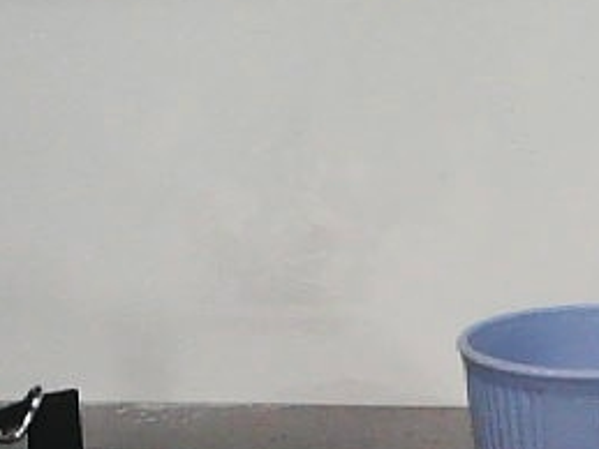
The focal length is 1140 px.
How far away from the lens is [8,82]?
64.2 centimetres

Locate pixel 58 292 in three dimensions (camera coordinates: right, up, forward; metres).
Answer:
(-0.131, -0.038, 0.655)

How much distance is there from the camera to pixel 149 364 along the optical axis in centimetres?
65.1

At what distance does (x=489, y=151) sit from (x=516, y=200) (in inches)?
1.15

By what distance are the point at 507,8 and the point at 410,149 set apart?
8.8 centimetres

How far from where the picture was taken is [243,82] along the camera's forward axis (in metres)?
0.614

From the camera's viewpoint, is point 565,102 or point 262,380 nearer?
point 565,102

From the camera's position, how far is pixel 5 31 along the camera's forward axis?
2.093ft

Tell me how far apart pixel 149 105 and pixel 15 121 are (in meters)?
0.074

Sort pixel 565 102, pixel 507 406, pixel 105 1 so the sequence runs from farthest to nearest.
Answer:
pixel 105 1
pixel 565 102
pixel 507 406

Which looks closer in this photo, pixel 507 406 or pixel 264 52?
pixel 507 406

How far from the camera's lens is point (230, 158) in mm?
621

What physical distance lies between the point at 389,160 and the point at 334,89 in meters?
0.047

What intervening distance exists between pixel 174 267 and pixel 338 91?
0.133 m

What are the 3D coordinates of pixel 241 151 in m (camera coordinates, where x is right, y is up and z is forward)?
(-0.030, 0.039, 0.619)

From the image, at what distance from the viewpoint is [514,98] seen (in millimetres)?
582

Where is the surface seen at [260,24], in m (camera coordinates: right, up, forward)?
(-0.019, 0.104, 0.607)

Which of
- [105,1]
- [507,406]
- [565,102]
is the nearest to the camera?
[507,406]

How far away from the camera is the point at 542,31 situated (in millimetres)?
574

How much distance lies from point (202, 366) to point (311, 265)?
0.086 m

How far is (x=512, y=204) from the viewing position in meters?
0.589

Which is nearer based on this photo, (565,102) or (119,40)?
(565,102)

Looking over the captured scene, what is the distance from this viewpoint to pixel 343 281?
0.617 metres
